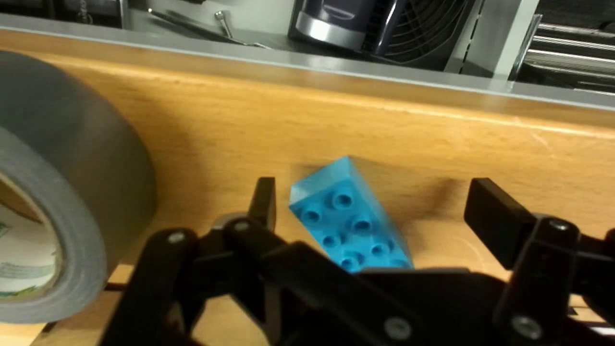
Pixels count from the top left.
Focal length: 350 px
**Does the spot at (457, 181) lie farther from the camera than the spot at (47, 130)?**
Yes.

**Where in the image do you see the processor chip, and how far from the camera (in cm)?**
Processor chip not found.

**Between the spot at (124, 160) and the blue Lego @ (350, 221), how far is it? I need it in cm.**
10.3

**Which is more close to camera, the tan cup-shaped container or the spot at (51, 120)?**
No tan cup-shaped container in view.

